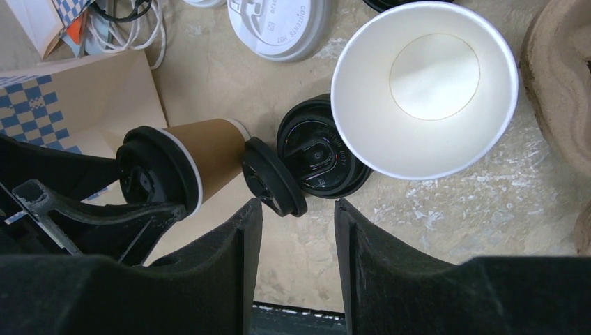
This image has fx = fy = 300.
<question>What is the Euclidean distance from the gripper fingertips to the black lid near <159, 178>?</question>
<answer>About 14.2 cm.</answer>
